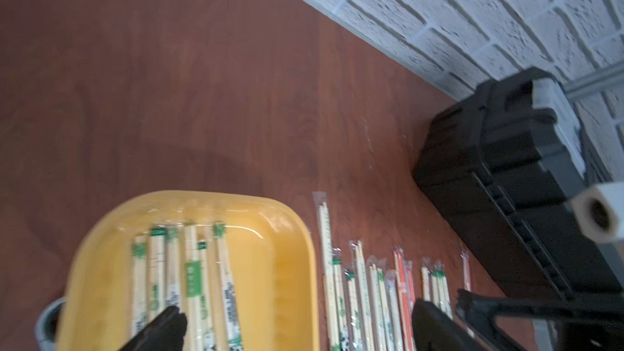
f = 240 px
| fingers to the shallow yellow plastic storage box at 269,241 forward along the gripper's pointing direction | 13.3 centimetres |
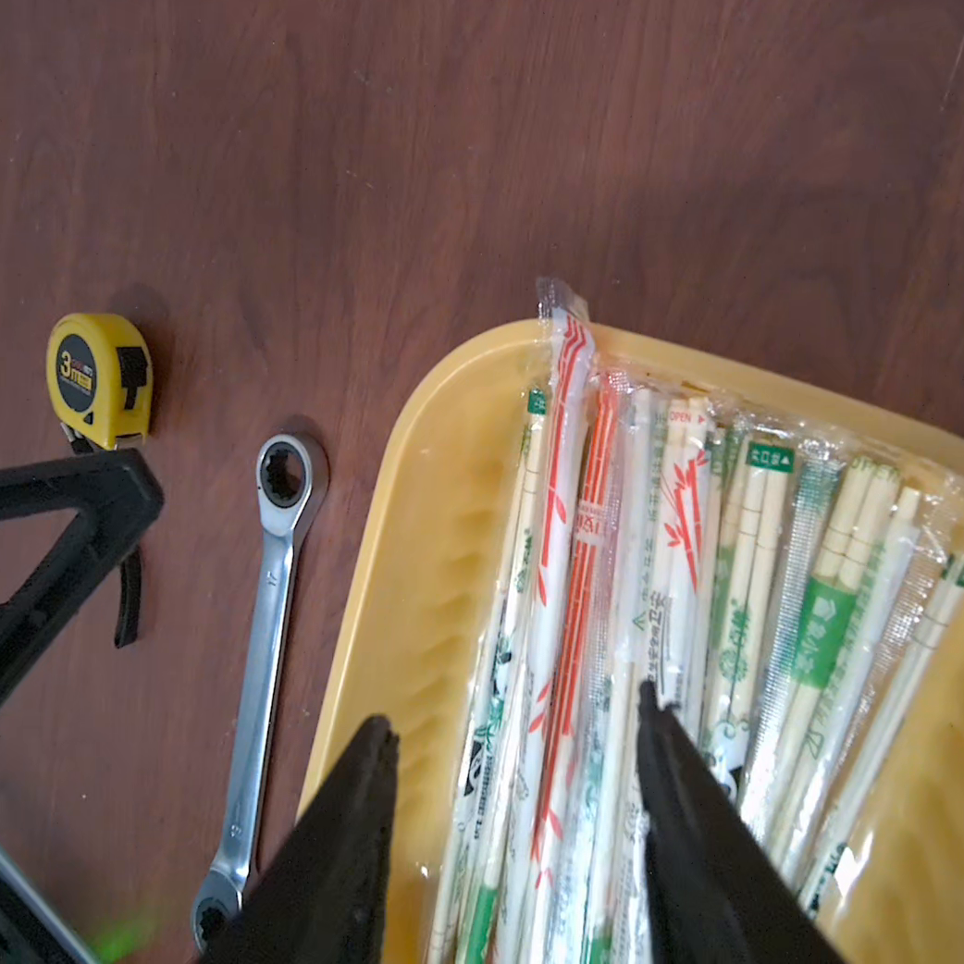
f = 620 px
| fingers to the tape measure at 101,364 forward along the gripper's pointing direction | 19.7 centimetres |
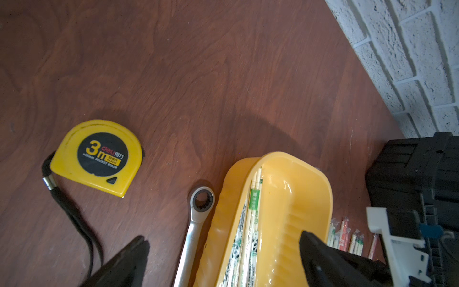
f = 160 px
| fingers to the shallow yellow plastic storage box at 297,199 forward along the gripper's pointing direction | 13.3 centimetres |
